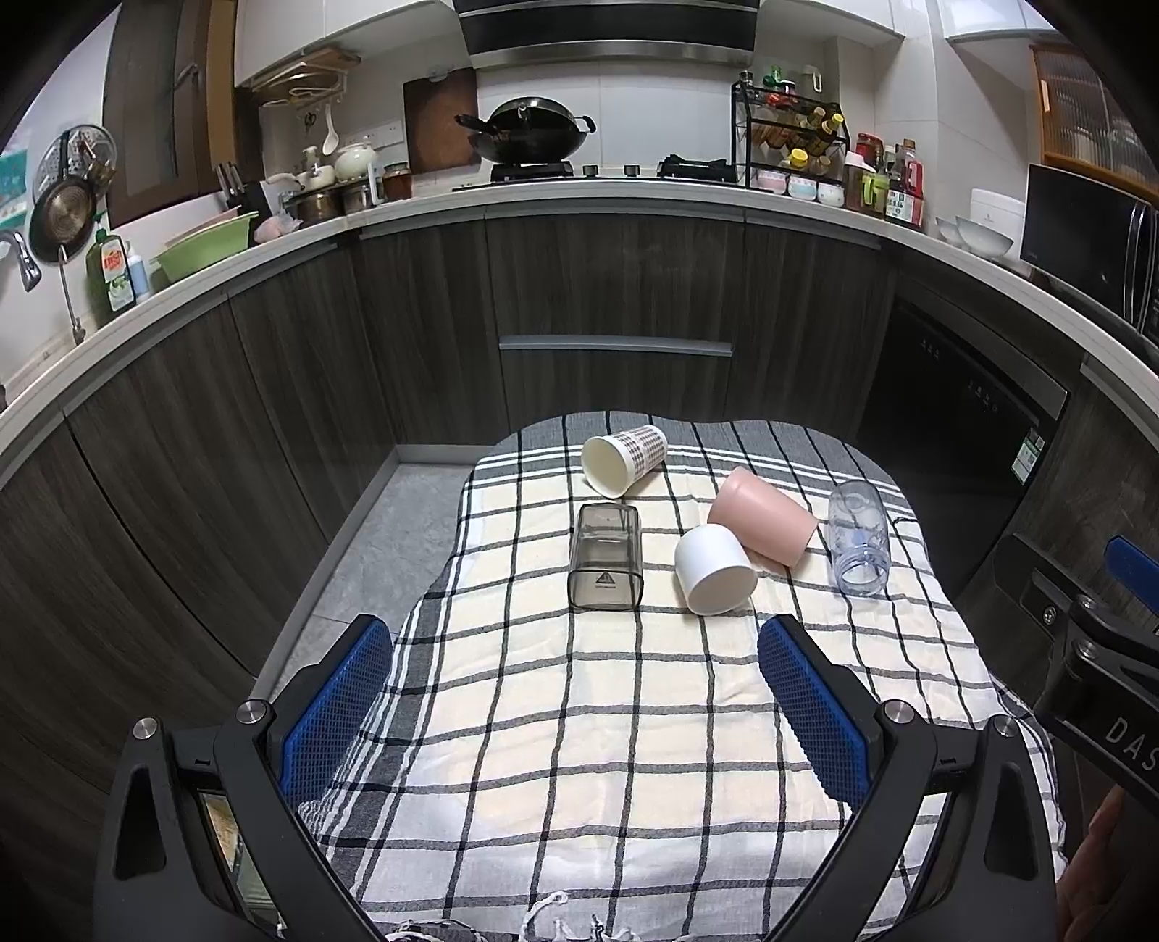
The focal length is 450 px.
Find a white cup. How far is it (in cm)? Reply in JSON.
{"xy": [714, 570], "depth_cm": 35.8}
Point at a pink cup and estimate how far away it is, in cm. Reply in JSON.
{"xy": [758, 511], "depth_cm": 42.0}
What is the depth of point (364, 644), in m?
0.091
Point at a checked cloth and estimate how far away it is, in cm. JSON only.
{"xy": [621, 760], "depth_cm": 29.4}
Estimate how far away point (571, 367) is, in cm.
111.8
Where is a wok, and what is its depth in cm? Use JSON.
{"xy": [525, 129], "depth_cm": 84.0}
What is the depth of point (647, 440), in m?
0.526
